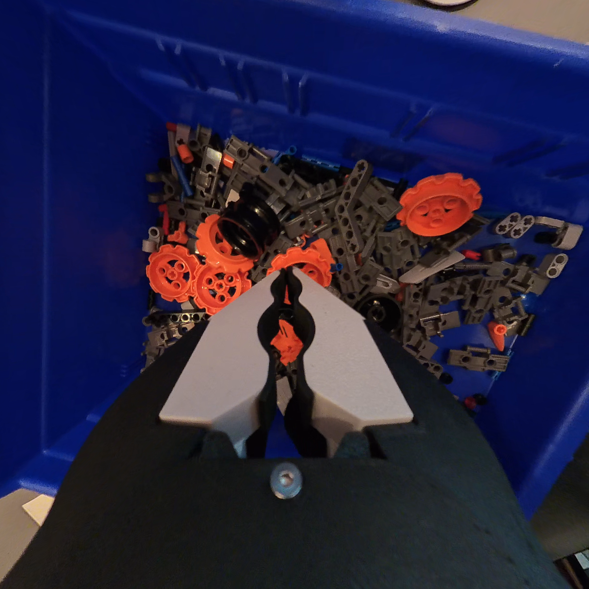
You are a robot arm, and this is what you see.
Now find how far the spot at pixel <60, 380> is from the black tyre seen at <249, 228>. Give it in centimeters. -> 13.0
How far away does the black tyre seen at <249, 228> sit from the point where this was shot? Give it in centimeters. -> 13.5
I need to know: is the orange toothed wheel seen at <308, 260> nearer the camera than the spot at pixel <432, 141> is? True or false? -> false
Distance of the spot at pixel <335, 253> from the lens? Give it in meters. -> 0.166
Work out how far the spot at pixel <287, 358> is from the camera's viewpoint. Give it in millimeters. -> 181
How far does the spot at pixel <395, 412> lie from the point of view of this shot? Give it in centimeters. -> 6.5
